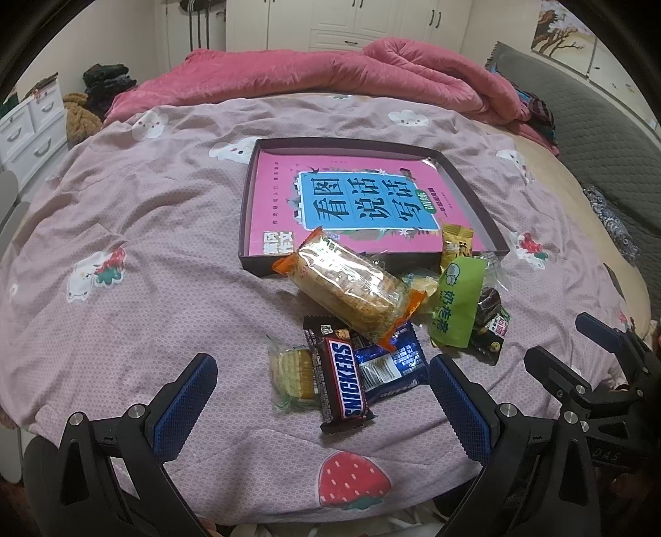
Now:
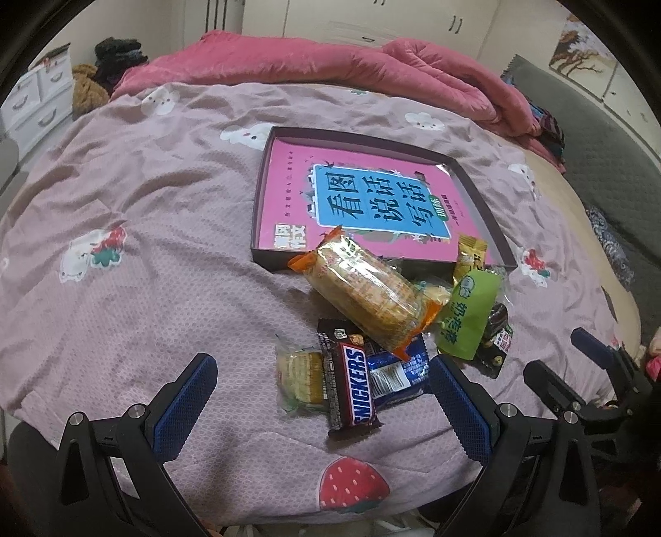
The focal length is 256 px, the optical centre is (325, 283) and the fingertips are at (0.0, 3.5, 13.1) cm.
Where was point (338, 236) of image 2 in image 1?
[318, 237]
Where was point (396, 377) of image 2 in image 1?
[387, 369]
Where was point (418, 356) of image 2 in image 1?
[408, 347]
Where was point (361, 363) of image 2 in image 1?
[348, 356]
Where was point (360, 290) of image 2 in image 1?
[340, 285]
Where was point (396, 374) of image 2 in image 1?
[386, 366]
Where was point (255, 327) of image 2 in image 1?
[247, 330]
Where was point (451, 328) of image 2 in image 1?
[441, 317]
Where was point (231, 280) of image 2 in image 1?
[223, 287]
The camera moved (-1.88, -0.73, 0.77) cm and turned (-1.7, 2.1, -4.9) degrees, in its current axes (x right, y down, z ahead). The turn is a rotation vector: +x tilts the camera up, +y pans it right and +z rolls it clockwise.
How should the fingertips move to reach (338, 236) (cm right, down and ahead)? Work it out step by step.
In image 1: (318, 237)
Lens distortion: small
With the camera's turn undone = (318, 237) rotated by (1.7, -2.1, 4.9) degrees = (313, 228)
Parallax in x = 313 - 338 = -25 px
Pixels from centre = 313 - 325 = -12 px
Depth = (focal length * move right - pixels from centre * move ahead) / parallax = (256 * (-1.88) - (-12) * 0.77) / (-25) = (-481.28 - (-9.24)) / (-25) = -472.04 / (-25) = 18.9 cm
Right of the camera = (x - centre x) * depth / focal length = (338 - 325) * 18.9 / 256 = 1.0 cm
Down from the camera = (y - centre y) * depth / focal length = (236 - 283) * 18.9 / 256 = -3.5 cm
From the fingertips = (right, down, depth) - fingertips = (1.0, -3.5, 18.9) - (0.0, 3.5, 13.1) = (1.0, -7.0, 5.8) cm
Between the fingers? no
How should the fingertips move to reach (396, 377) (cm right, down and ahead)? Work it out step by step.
In image 1: (387, 369)
Lens distortion: too large to triangulate
Depth by eye: about 17.4 cm
Right of the camera: about 5.2 cm
Down from the camera: about 7.0 cm
From the fingertips = (right, down, depth) - fingertips = (5.2, 7.0, 17.4) - (0.0, 3.5, 13.1) = (5.2, 3.5, 4.3) cm
Between the fingers? no
